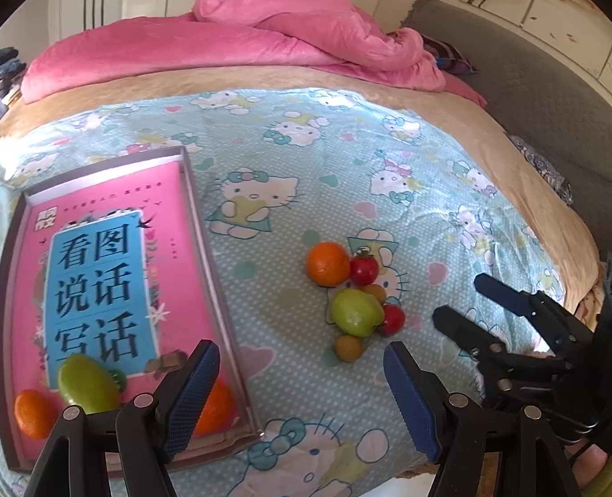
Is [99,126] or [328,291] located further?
[99,126]

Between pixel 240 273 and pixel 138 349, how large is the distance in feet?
0.363

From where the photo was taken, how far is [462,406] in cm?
6.5

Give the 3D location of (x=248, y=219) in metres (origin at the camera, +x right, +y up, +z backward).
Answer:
(-0.058, 0.030, -0.276)

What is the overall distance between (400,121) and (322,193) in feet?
1.124

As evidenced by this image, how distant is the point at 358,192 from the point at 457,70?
150.3 centimetres

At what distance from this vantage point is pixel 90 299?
177 millimetres

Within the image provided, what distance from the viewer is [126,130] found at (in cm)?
32.3

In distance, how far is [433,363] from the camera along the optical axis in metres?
0.220

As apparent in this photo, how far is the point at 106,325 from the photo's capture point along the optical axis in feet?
0.557

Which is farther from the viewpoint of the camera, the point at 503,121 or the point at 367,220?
the point at 503,121

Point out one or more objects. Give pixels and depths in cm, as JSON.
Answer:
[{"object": "green apple", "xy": [87, 384], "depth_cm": 11.6}, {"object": "dark tray", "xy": [238, 359], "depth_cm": 16.6}]

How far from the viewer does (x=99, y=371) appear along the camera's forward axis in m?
0.129

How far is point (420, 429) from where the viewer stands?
6.7 cm

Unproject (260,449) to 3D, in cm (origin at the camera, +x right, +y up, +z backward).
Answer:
(-3.3, -14.2, -15.6)

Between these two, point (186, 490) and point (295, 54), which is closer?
point (186, 490)

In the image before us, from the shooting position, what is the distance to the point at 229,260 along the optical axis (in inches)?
9.54

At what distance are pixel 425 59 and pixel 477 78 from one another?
0.690 metres
